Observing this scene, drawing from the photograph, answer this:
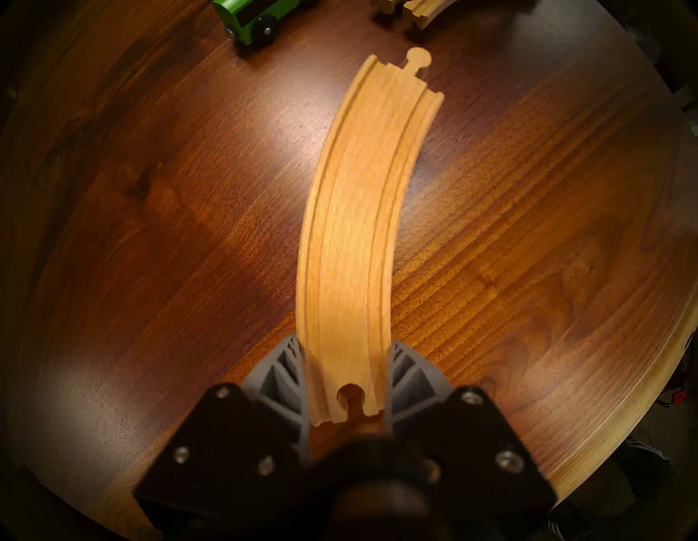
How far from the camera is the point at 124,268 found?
0.515ft

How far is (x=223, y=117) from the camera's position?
15.1cm

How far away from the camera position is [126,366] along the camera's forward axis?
0.523 ft

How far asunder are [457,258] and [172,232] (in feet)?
0.569

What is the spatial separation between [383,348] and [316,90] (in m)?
0.151

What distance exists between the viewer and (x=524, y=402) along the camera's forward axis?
0.151m

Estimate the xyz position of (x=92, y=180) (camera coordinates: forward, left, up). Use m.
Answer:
(0.156, 0.186, 0.066)

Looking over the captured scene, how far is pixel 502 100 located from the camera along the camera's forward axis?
0.146 m

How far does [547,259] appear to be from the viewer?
14.8 centimetres

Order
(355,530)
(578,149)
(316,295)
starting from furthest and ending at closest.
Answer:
(578,149), (316,295), (355,530)

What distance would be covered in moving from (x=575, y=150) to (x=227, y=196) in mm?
222

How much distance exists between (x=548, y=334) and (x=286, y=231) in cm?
17.1

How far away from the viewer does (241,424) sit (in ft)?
0.217

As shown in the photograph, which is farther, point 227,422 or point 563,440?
point 563,440

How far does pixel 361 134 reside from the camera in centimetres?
10.8

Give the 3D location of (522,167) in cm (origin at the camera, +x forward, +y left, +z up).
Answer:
(14.7, -10.5, 6.3)
